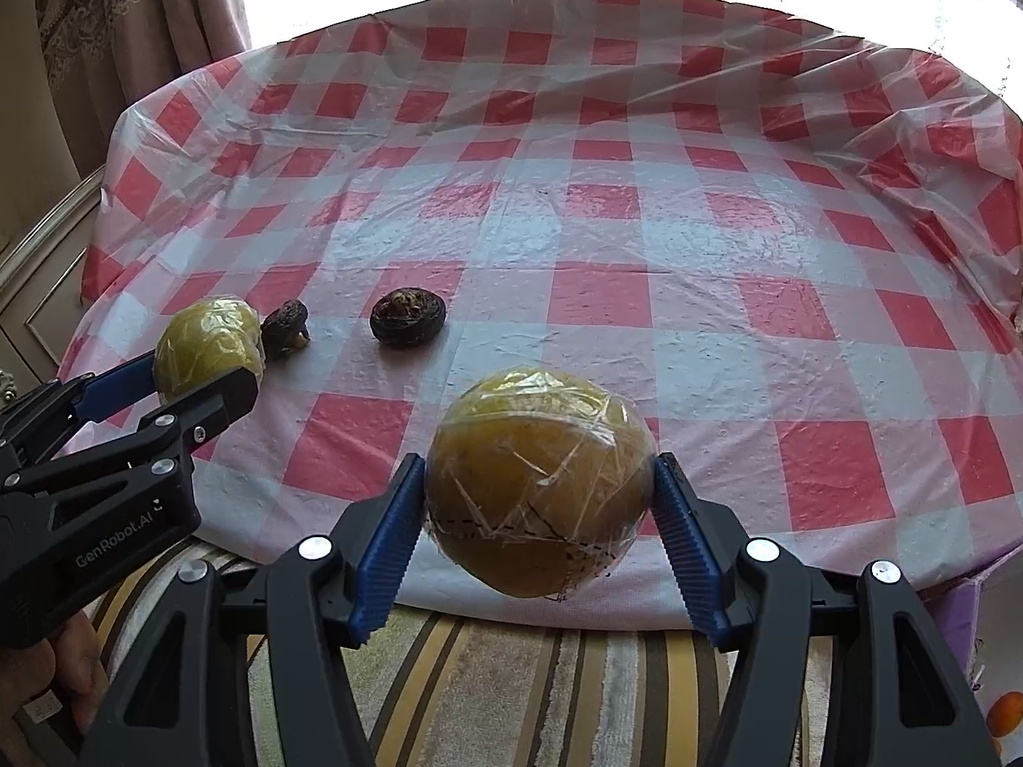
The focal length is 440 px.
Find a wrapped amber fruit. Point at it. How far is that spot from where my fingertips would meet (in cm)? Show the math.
Where the fingertips would meet: at (543, 475), depth ≈ 12.9 cm
Wrapped amber fruit: at (537, 480), depth ≈ 9.3 cm
Ahead = object depth − fingertip depth = 9.3 − 12.9 = -3.6 cm
Right of the fingertips ≈ -0.2 cm
Down from the fingertips ≈ -0.9 cm
Straight-line distance = √(ahead² + right² + down²) = √((-3.6)² + (-0.2)² + (-0.9)²) = 3.7 cm
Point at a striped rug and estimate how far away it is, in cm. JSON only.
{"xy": [523, 703], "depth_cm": 10.7}
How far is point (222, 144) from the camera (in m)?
0.41
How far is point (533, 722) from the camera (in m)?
0.10
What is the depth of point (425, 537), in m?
0.16
